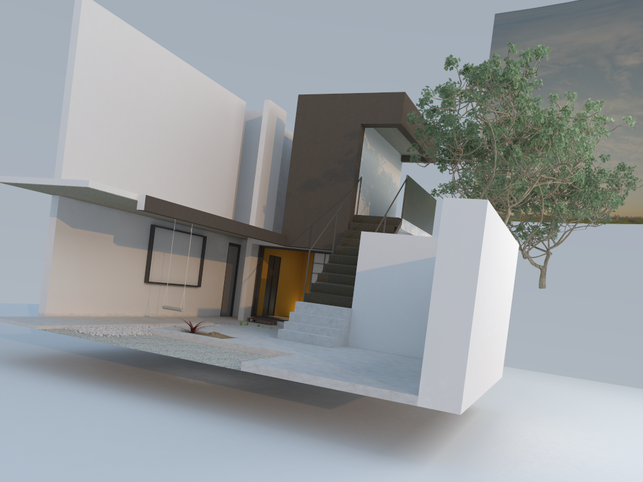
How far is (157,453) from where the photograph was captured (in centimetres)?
545

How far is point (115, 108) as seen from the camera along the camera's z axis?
11.4 metres

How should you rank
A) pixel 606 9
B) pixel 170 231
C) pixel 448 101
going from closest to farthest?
pixel 448 101
pixel 170 231
pixel 606 9

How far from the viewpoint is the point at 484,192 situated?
38.2ft

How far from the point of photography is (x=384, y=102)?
13519mm

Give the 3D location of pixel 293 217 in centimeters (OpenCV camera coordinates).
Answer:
(-70, -58, 1411)

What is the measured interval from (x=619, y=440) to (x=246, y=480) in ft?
21.8

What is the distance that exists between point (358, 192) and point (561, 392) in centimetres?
692

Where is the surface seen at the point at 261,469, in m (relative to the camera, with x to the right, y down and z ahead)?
(-0.59, 2.22, 5.34)

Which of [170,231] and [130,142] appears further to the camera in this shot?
[170,231]

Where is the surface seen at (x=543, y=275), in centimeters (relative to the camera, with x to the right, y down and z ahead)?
(694, 107, 1772)

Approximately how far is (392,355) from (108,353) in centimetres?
561

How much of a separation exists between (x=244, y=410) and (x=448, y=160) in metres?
7.56

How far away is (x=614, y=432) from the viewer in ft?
30.4

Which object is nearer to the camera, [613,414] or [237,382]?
[237,382]

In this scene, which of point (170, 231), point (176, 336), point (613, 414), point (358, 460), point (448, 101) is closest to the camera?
point (358, 460)

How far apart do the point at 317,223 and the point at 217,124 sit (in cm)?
357

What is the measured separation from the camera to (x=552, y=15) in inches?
945

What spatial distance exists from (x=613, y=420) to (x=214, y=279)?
971cm

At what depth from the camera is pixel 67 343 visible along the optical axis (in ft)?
38.4

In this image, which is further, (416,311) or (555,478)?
(416,311)

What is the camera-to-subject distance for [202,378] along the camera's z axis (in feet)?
31.8

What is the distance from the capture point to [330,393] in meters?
9.77
